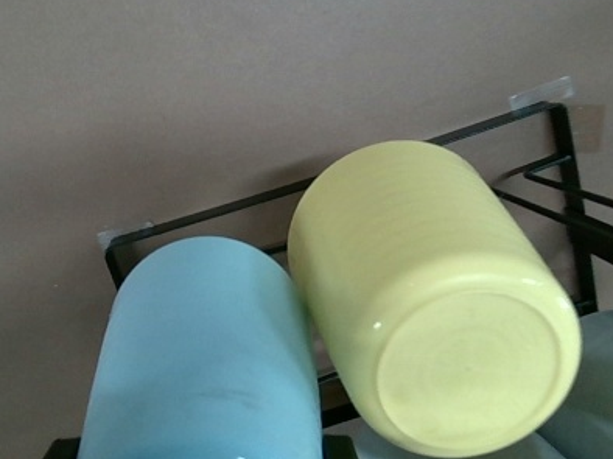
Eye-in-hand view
What's the grasp width for the yellow cup?
Answer: 0.059 m
What is the real-world size of the yellow cup at its longest?
Answer: 0.095 m
Find the distance between the yellow cup and the camera.
Answer: 0.141 m
